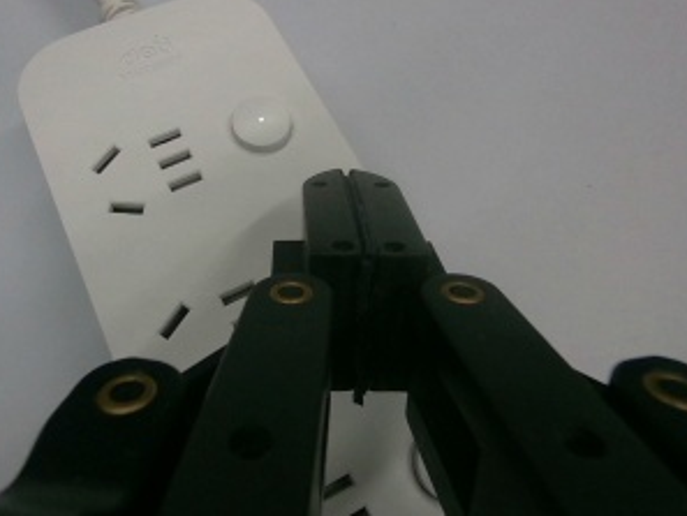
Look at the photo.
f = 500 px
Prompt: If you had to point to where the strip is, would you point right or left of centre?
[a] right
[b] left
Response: [b]

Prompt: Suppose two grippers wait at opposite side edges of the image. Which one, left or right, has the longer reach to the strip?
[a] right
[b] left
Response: [a]

